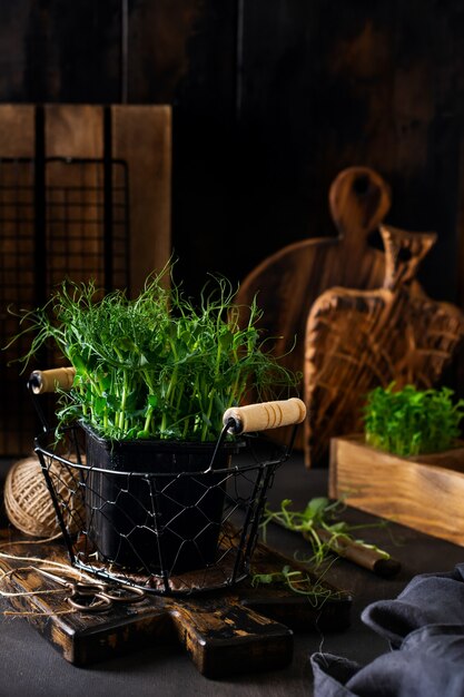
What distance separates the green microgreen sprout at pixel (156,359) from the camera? roughly 105 cm
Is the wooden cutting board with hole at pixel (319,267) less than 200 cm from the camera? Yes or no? yes
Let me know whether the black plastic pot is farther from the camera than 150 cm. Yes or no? no
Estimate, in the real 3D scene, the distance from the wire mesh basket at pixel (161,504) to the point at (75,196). roughly 57 cm
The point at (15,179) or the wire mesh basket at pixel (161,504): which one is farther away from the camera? the point at (15,179)
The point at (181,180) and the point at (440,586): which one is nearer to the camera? the point at (440,586)
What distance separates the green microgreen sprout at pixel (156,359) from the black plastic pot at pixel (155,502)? roughly 10 cm
